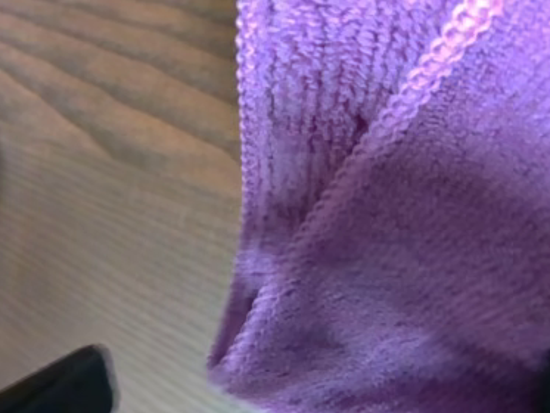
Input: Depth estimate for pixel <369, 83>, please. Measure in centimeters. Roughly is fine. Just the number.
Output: 8
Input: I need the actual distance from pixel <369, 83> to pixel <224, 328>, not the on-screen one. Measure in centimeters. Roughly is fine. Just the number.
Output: 6
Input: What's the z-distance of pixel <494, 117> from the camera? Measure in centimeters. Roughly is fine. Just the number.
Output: 7
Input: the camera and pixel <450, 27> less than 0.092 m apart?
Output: Yes.
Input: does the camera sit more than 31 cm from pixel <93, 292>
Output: No.
